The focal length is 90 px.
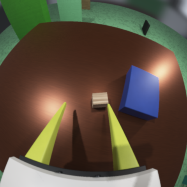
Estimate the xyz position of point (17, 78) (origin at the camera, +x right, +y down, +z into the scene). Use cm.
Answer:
(-22.6, -4.6, 20.4)

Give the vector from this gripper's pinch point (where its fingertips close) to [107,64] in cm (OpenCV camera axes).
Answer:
(5.0, -9.6, 7.4)

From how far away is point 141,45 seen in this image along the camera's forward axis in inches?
11.16

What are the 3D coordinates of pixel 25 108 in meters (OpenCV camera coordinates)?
(-0.160, 0.037, 0.173)

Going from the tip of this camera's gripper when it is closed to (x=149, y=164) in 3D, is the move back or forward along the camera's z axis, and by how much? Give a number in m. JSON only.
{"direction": "back", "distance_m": 0.019}

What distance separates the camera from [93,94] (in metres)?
0.168

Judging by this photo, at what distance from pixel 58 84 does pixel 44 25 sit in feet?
1.231

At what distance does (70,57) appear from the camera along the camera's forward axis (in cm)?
23.5

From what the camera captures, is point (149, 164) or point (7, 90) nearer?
point (149, 164)

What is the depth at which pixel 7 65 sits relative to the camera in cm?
22.2

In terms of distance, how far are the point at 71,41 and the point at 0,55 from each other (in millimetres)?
2333

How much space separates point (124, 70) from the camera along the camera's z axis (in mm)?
226

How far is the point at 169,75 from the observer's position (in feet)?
0.783

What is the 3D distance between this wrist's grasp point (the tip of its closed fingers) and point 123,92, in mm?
86

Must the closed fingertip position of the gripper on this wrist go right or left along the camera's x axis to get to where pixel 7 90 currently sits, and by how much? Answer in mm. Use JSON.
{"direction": "left", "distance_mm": 245}

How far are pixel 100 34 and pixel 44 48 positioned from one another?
0.205m

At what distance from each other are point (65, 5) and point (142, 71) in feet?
5.326

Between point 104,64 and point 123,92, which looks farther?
point 104,64

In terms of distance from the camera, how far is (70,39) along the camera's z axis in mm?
270

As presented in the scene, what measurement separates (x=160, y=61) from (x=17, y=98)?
0.465 m

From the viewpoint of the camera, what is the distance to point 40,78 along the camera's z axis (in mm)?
205

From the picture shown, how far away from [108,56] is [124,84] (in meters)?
0.093

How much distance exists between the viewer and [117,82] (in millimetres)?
211

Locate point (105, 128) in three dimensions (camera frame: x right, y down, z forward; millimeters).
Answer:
(24, 68, 171)
